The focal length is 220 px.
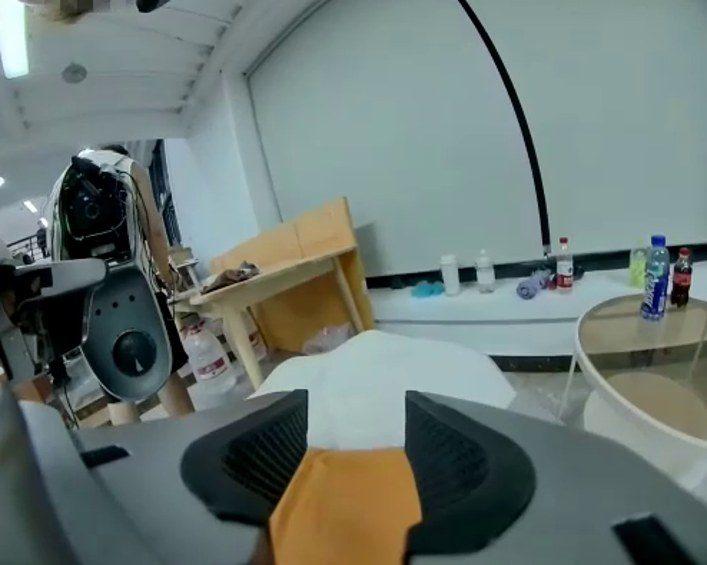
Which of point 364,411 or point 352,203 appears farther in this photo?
point 352,203

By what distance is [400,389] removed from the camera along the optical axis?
461 millimetres

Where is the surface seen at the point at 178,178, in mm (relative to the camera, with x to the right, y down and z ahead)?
(-2517, -1519, 2428)

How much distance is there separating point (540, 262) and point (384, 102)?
1.149m

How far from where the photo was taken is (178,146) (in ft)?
7.305

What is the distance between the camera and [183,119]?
6.252 ft

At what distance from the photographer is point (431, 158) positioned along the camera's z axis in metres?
0.968

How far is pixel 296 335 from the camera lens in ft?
5.326

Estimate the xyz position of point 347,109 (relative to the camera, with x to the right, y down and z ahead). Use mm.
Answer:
(-36, -1054, 1113)

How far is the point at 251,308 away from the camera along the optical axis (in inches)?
72.34

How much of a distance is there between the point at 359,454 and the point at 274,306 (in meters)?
1.494

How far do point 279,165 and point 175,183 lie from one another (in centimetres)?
242.2

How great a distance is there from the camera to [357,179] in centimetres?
123.0

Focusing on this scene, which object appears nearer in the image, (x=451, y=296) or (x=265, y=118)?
(x=451, y=296)

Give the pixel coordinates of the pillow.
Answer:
(341, 518)

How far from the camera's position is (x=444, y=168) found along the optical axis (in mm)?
950

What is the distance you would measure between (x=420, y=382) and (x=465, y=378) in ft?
0.327

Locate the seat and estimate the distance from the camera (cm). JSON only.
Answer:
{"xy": [378, 368], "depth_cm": 51.0}

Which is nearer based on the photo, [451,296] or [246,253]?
[451,296]
